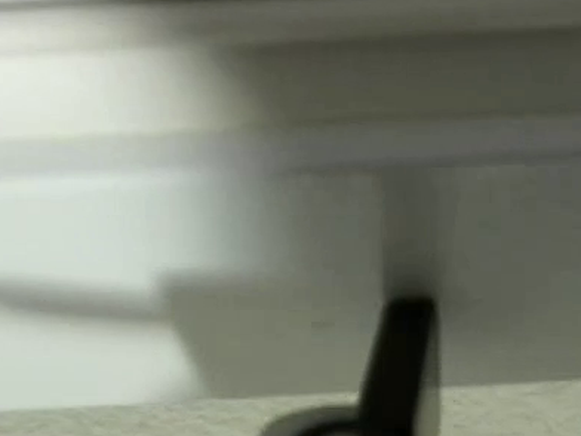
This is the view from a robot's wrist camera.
Depth check: is the spot at 51,254 in front of the spot at 365,101 from the camera's point of view? Answer in JSON.
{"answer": false}
Depth check: is the spot at 116,352 in front of the spot at 263,128 from the camera's point of view? Answer in JSON.
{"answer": false}
Depth check: is the spot at 237,208 in front of the spot at 37,401 from the camera's point of view? Answer in JSON.
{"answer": true}
the depth at the spot at 371,402? Answer in millimetres. Answer in JSON.
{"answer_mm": 127}
Roughly how far is the spot at 263,128 from the spot at 371,402 in the actual scene? Answer in millimetres. Answer in JSON.
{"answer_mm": 34}
How far from the spot at 51,254 is the spot at 37,401? Answer in millimetres. Answer in JSON.
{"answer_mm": 45}
